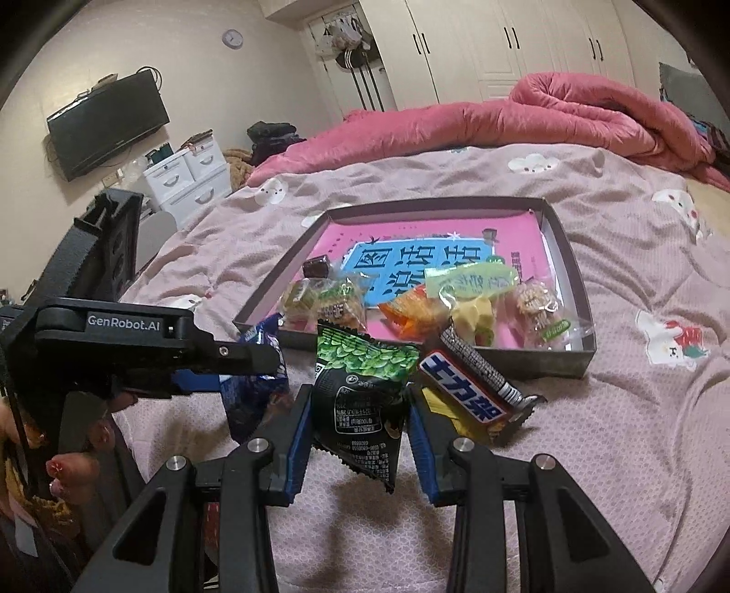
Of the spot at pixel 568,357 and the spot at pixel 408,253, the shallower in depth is the spot at pixel 568,357.
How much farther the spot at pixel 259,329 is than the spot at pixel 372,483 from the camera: 1.0 inches.
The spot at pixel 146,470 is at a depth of 7.3 inches.
